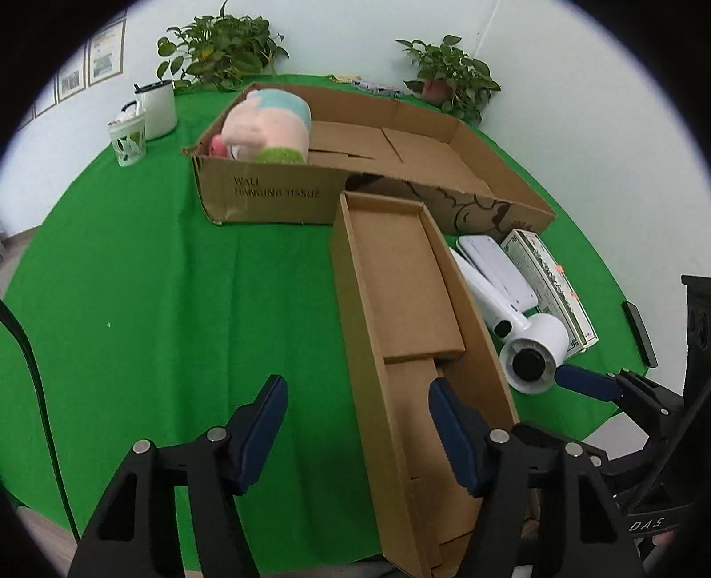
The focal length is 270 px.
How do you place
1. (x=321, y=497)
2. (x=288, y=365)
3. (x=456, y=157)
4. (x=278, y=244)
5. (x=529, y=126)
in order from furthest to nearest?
(x=529, y=126) → (x=456, y=157) → (x=278, y=244) → (x=288, y=365) → (x=321, y=497)

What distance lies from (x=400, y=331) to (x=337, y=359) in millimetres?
49

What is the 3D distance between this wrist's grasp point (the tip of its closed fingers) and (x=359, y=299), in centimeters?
4.8

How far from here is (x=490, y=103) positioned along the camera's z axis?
0.753 m

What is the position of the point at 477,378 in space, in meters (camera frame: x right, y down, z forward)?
(0.077, 0.045, 0.157)

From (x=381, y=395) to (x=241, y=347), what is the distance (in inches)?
4.03

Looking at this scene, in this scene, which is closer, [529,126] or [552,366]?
[552,366]

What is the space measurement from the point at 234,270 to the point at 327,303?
81 millimetres

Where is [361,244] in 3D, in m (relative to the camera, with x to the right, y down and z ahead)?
(0.003, -0.045, 0.193)

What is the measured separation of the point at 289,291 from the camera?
0.674ft

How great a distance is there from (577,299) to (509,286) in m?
0.120

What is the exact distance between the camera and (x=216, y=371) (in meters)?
0.157

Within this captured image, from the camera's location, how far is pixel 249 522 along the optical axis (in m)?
0.110

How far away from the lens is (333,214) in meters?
0.246

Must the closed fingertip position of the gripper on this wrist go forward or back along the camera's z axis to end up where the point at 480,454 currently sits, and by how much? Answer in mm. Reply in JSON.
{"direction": "back", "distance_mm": 64}

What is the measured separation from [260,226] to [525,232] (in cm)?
32.3

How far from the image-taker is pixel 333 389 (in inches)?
6.75

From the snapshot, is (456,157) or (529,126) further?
(529,126)

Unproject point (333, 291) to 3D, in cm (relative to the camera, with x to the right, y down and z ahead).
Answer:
(-1.9, -1.2, 21.5)

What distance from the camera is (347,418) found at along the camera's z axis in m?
0.162

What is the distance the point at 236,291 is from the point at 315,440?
0.122m

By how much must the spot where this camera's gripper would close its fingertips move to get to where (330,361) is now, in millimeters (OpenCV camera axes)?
(-18, 2, 51)

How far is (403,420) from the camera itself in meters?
0.139

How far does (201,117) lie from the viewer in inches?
15.13

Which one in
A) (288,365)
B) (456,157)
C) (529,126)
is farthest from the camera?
(529,126)

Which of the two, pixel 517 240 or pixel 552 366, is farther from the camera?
pixel 517 240

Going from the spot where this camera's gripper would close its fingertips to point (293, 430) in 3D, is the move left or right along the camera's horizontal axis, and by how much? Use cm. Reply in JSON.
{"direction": "left", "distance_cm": 3.8}
